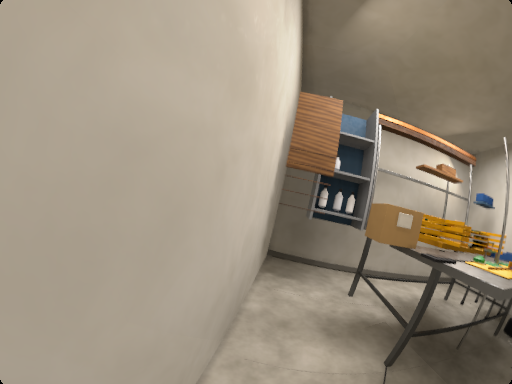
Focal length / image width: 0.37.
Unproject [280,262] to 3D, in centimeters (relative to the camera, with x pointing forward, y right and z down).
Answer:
(288.4, 38.9, 112.0)

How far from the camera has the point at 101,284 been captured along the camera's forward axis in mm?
165

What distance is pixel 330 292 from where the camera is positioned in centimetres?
201.3

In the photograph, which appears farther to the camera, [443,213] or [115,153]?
[443,213]

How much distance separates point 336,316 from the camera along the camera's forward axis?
1470 millimetres

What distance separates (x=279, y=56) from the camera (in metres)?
0.83

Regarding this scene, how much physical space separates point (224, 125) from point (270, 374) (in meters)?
1.26

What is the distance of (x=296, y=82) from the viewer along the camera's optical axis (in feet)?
6.39

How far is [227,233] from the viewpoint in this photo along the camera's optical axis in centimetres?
66.9

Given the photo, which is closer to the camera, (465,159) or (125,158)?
(125,158)

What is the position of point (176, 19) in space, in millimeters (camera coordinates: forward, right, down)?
(174, -112, -243)

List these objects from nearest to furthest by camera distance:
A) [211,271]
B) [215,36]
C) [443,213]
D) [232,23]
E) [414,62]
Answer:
[215,36] → [232,23] → [211,271] → [414,62] → [443,213]

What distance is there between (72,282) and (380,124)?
9.200ft

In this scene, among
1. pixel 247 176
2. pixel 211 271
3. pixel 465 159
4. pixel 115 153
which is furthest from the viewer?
pixel 465 159

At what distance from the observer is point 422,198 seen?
102.95 inches

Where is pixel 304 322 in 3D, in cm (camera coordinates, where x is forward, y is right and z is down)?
(135.0, 41.9, 112.7)

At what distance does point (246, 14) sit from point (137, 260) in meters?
0.60

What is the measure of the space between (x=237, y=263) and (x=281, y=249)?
2272 millimetres

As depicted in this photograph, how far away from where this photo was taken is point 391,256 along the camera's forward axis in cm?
269.8

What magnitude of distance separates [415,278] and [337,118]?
3.38 m

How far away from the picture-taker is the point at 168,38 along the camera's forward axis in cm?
18.1

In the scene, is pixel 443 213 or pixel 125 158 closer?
pixel 125 158

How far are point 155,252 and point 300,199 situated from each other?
2.92 meters
